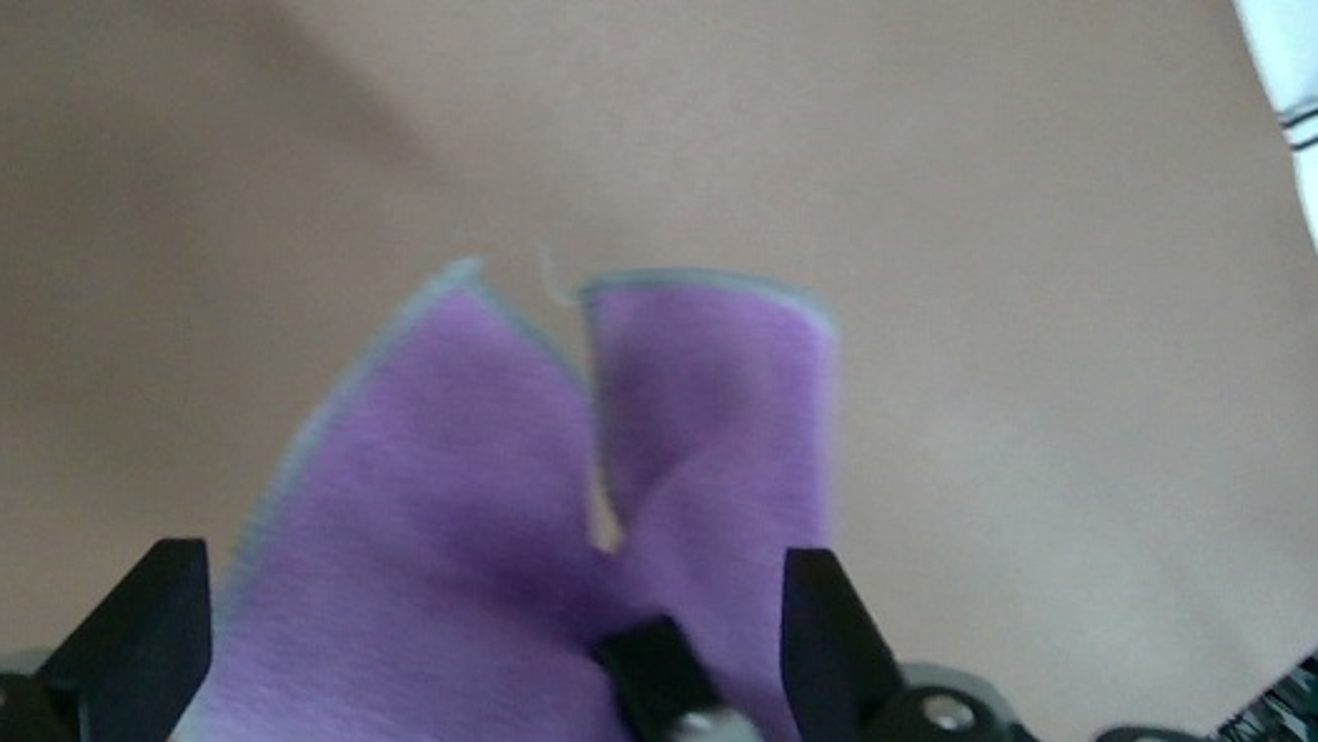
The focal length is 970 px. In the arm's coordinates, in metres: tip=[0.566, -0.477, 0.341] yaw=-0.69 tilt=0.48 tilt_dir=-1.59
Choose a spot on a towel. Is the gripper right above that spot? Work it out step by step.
Towel: pixel (477, 497)
Going straight down, the gripper lands at: (408, 349)
Error right in the picture ≈ 0.008 m
Error up in the picture ≈ -0.024 m
Picture right, in the arm's axes = (cos(yaw), sin(yaw)) = (cos(-0.69), sin(-0.69)) = (0.771, -0.637)
Picture up, in the arm's axes = (-sin(yaw), cos(yaw)) = (0.637, 0.771)
Move = error right × picture right + error up × picture up = 0.008 × (0.771, -0.637) + (-0.024) × (0.637, 0.771) = (-0.009, -0.024) m
New position = tip + move = (0.566, -0.477) + (-0.009, -0.024) = (0.557, -0.501) m
Length of the move = √((-0.009)² + (-0.024)²) = 0.026 m
Lined up (within 0.02 m)? 0.026 ≥ 0.02, so no
